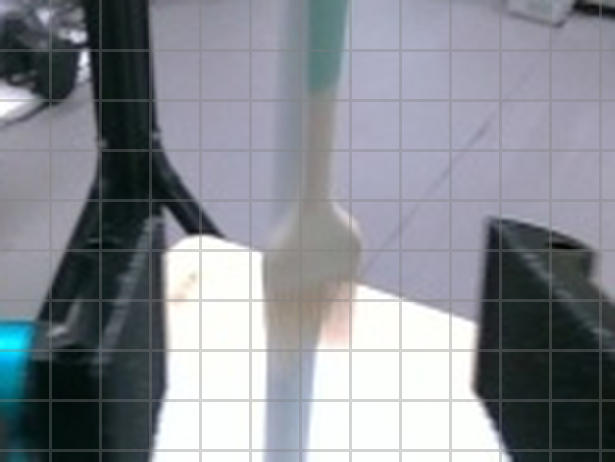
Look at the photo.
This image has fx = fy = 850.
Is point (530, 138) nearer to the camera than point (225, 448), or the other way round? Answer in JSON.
{"value": "point (225, 448)"}

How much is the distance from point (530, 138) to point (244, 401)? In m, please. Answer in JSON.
{"value_m": 1.89}

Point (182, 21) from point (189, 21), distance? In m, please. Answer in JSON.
{"value_m": 0.03}

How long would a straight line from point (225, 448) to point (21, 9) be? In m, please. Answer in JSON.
{"value_m": 2.18}

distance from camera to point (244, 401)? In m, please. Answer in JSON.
{"value_m": 0.56}

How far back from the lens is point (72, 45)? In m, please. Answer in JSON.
{"value_m": 2.33}

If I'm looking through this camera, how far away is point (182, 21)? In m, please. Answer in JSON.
{"value_m": 2.99}

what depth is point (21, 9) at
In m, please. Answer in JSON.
{"value_m": 2.40}

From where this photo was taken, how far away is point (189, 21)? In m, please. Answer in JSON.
{"value_m": 2.99}

